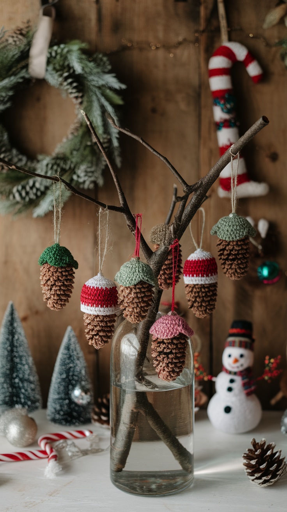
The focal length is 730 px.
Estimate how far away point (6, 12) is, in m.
1.259
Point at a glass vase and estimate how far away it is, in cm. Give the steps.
Position in the image: (149, 419)
Endpoints: (136, 326), (159, 495)
Span in pixels = √((159 − 136)² + (495 − 326)²) = 171 px
Real span ≈ 23.6 cm
Depth = focal length × real span / span in pixels = 730 × 23.6 / 171 = 100.7 cm
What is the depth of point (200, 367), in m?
1.256
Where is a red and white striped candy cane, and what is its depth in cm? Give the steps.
Position in the image: (229, 114)
Endpoints: (226, 42), (237, 195)
Span in pixels = √((237 − 226)² + (195 − 42)²) = 153 px
Real span ≈ 25.8 cm
Depth = focal length × real span / span in pixels = 730 × 25.8 / 153 = 123.1 cm
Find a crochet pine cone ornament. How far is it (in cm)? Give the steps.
Position in the image: (99, 310)
Endpoints: (98, 348), (100, 272)
Span in pixels = √((100 − 98)² + (348 − 272)²) = 76 px
Real span ≈ 9.7 cm
Depth = focal length × real span / span in pixels = 730 × 9.7 / 76 = 93.2 cm
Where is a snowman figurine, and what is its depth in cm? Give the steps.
Position in the image: (236, 384)
Endpoints: (232, 432), (240, 320)
Span in pixels = √((240 − 232)² + (432 − 320)²) = 112 px
Real span ≈ 18.6 cm
Depth = focal length × real span / span in pixels = 730 × 18.6 / 112 = 121.2 cm
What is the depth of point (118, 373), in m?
1.042
